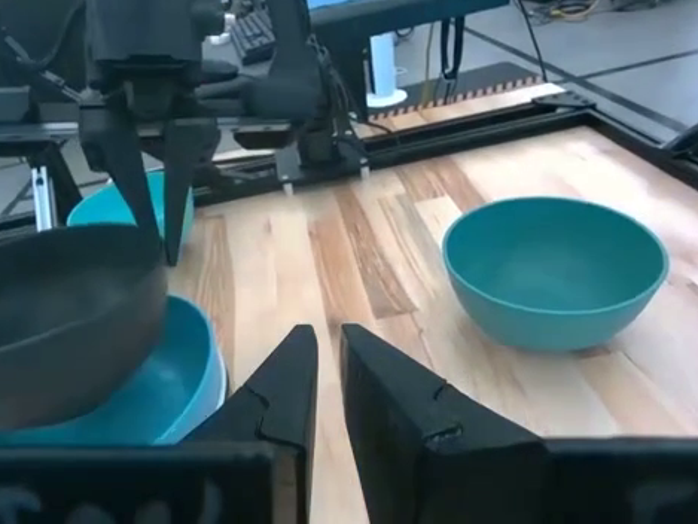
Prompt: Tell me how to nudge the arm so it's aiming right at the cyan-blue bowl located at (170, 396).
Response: left by 4 inches and down by 6 inches

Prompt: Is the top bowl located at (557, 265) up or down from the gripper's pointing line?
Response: down

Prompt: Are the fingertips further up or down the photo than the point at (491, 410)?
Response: up

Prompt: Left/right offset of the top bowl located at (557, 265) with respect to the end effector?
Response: right by 9 inches

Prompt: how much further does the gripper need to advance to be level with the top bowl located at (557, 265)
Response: about 12 inches

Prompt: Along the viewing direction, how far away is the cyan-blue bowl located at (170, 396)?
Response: about 14 inches

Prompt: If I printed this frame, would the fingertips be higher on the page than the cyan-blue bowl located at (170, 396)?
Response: yes

